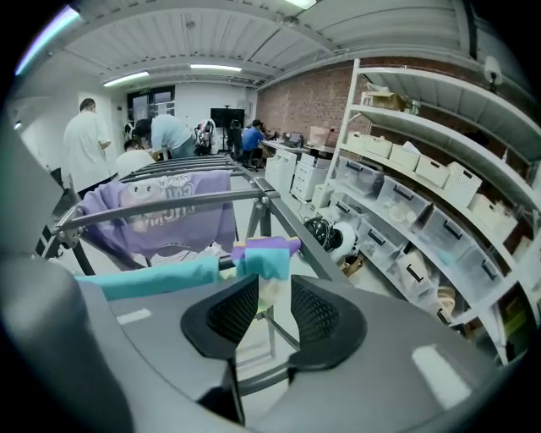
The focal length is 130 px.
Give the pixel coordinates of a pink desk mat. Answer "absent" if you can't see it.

absent

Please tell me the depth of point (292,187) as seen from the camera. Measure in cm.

229 cm

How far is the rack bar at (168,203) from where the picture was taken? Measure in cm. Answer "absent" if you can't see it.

18 cm

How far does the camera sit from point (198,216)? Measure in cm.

32 cm

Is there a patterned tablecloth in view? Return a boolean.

False

